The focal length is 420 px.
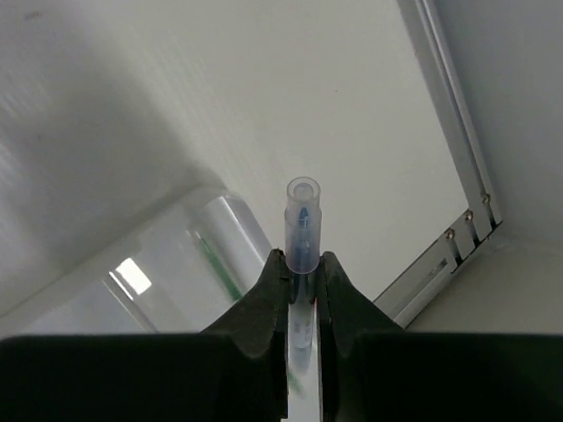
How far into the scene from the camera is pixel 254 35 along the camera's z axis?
25.0 centimetres

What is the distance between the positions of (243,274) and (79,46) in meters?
0.154

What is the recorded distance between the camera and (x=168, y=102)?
0.768 ft

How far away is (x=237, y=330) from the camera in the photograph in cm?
8.3

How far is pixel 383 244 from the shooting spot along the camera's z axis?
0.324m

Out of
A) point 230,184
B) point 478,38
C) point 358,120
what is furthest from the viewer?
point 478,38

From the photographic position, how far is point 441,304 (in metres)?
0.405

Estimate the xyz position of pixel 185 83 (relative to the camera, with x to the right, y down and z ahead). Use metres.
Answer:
(-0.054, -0.072, 0.237)

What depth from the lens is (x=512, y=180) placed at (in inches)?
15.23

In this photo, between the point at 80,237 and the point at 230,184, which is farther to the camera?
the point at 230,184

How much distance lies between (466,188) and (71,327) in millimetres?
337

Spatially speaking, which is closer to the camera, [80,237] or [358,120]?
[80,237]

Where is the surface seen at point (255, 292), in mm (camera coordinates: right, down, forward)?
(-6, 21, 107)

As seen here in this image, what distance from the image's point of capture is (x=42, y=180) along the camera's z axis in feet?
0.699

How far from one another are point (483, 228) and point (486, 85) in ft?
0.474

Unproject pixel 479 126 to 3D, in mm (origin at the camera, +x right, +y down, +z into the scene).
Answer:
(187, -80, 377)

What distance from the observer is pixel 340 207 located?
0.981 feet

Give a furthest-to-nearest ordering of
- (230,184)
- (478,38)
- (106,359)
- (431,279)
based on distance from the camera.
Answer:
1. (431,279)
2. (478,38)
3. (230,184)
4. (106,359)

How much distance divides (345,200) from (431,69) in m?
0.139

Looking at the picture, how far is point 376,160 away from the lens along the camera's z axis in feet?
1.010

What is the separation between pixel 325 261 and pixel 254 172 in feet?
0.457

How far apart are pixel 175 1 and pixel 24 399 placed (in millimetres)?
236
